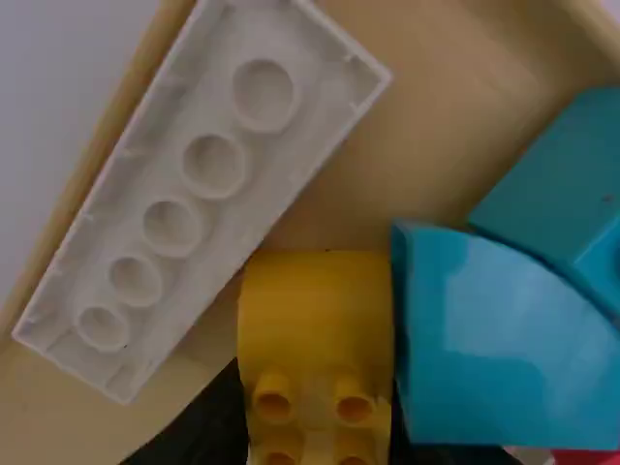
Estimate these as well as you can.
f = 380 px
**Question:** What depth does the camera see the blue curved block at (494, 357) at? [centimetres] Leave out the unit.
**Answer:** 5.6

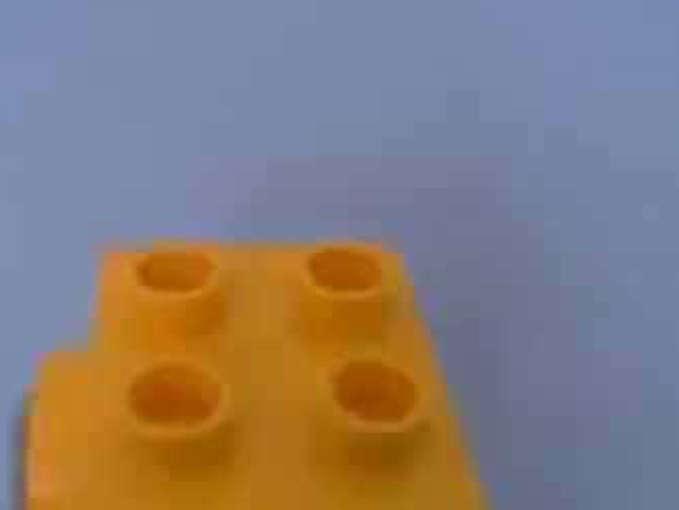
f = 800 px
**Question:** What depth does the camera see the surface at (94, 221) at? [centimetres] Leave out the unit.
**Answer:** 16.3

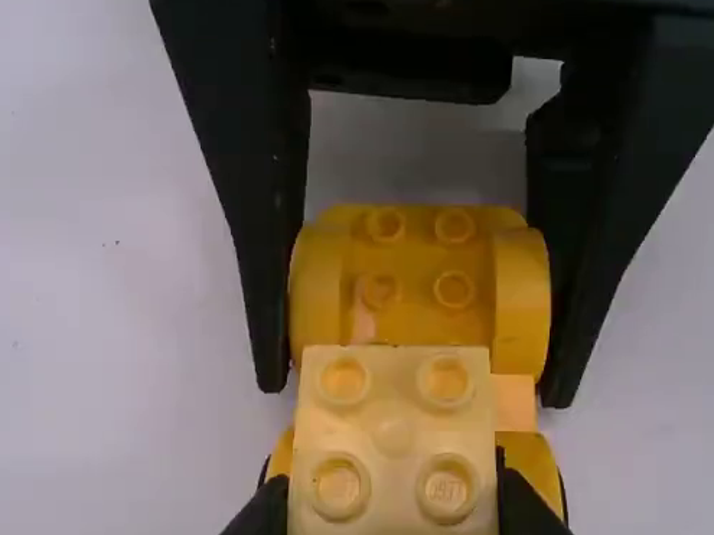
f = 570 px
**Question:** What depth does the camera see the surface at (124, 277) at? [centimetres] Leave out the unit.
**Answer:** 16.4

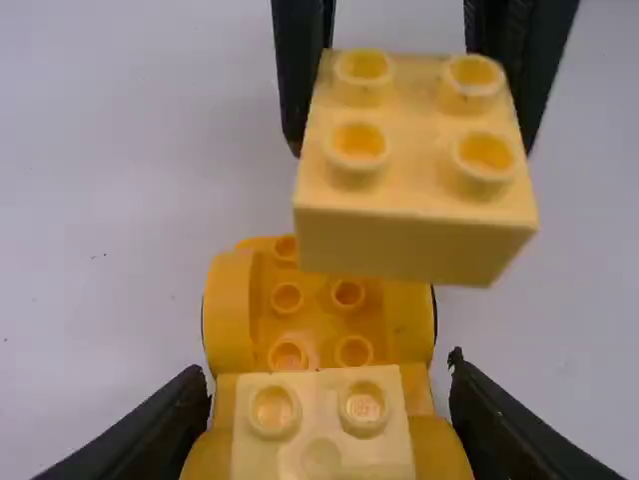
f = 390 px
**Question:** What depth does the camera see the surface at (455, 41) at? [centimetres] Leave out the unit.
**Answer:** 22.4

